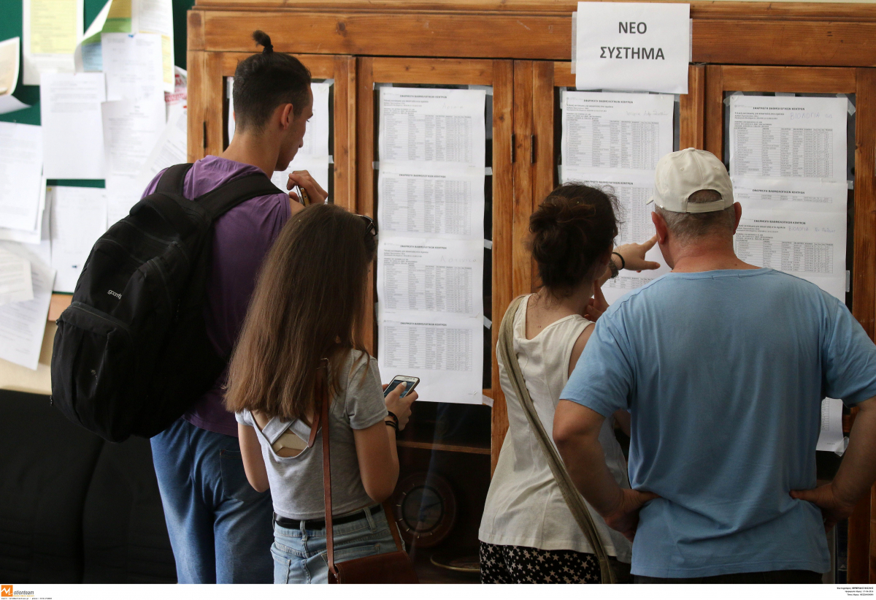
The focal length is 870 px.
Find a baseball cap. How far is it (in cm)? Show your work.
Position in the image: (690, 180)
Opposite edges: (654, 179), (732, 184)
Size in pixels = √((732 - 654)² + (184 - 179)²) = 78 px
Physical size ≈ 15.4 cm
Distance from the camera = focal length · physical size / size in pixels = 870 · 15.4 / 78 = 171.8 cm
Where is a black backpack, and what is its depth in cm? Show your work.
Position in the image: (144, 314)
Opposite edges: (96, 433), (188, 164)
Size in pixels = √((188 - 96)² + (433 - 164)²) = 284 px
Physical size ≈ 61.1 cm
Distance from the camera = focal length · physical size / size in pixels = 870 · 61.1 / 284 = 187.2 cm
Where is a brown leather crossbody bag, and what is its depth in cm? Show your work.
Position in the image: (365, 564)
Opposite edges: (321, 369), (379, 582)
Size in pixels = √((379 - 321)² + (582 - 369)²) = 221 px
Physical size ≈ 43.3 cm
Distance from the camera = focal length · physical size / size in pixels = 870 · 43.3 / 221 = 170.5 cm
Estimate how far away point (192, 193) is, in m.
1.995
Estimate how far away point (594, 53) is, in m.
2.570
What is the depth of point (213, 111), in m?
2.674
